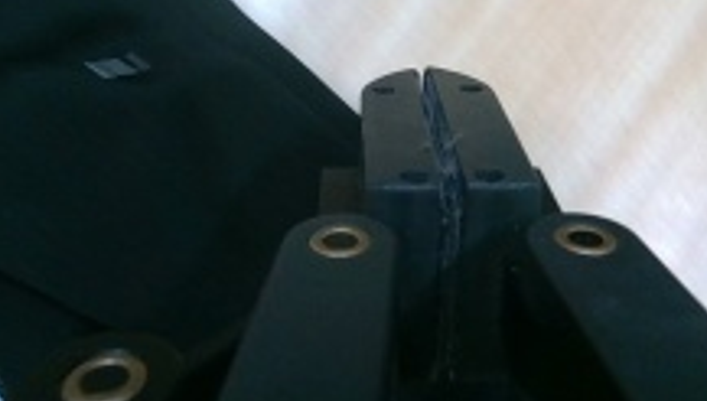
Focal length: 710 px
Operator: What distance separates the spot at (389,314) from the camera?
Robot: 6.6 cm
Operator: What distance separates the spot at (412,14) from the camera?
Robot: 14.1 cm
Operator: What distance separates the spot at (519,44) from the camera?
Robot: 14.1 cm
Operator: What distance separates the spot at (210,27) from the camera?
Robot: 12.6 cm
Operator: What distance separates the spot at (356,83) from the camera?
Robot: 13.6 cm
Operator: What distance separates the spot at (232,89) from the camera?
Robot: 11.9 cm
